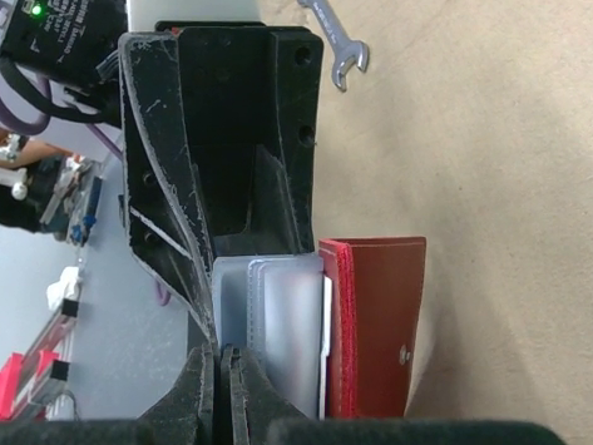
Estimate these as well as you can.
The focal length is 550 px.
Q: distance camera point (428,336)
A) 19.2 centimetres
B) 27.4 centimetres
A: B
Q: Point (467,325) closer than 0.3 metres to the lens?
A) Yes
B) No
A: A
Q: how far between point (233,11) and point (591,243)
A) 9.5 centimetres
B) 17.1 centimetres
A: B
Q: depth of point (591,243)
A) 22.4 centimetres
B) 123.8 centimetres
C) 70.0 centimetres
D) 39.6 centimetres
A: A
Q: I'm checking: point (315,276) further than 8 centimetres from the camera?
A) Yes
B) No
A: A
